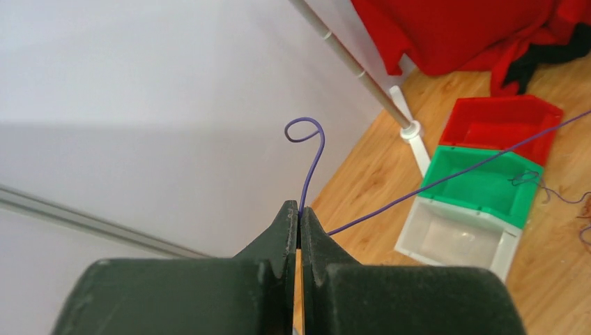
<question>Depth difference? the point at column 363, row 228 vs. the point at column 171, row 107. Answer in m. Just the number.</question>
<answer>0.117</answer>
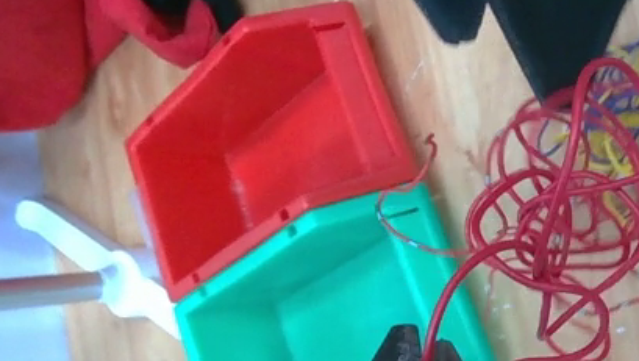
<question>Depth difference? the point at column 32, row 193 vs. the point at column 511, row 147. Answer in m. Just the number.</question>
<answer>0.366</answer>
